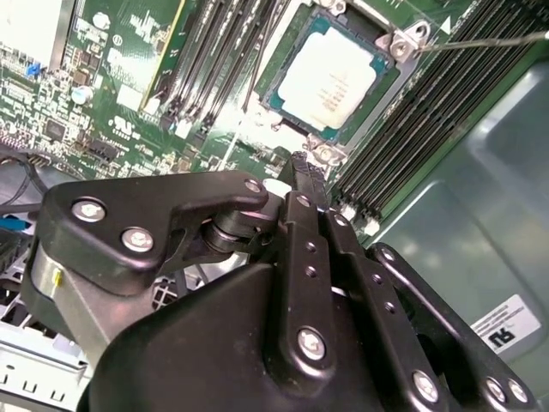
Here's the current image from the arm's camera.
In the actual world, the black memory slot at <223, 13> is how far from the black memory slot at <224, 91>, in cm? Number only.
4
